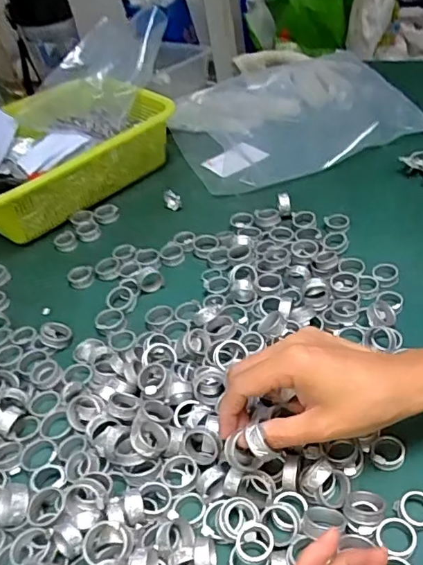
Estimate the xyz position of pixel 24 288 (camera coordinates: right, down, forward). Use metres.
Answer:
(-0.182, 0.012, 0.560)

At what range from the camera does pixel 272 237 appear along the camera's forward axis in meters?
0.55

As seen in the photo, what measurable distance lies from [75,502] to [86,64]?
2.067 ft

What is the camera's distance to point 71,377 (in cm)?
45.6

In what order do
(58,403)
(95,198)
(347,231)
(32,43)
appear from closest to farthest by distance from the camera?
(58,403)
(347,231)
(95,198)
(32,43)

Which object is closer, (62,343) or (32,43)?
(62,343)

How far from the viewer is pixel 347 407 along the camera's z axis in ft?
0.94

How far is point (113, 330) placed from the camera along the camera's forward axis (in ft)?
1.58

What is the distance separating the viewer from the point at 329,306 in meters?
0.44

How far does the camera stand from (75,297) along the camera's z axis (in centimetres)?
53.8

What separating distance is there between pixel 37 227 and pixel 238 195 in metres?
0.23

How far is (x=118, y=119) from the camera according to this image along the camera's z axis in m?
0.71

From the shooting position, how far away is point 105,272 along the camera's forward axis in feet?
1.82

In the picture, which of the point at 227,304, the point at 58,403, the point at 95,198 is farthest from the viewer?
the point at 95,198

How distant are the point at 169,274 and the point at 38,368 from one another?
0.15 m

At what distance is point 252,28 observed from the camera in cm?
186.1

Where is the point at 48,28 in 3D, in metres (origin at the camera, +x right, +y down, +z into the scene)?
(-0.199, -0.315, 0.764)

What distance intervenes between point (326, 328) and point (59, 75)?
0.58m

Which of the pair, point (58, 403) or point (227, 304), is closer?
point (58, 403)

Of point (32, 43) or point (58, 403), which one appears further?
point (32, 43)

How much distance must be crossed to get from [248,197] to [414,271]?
0.754ft

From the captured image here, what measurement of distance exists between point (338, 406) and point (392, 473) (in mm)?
83

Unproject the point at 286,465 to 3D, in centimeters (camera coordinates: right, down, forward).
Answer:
(5.0, 12.2, 32.7)
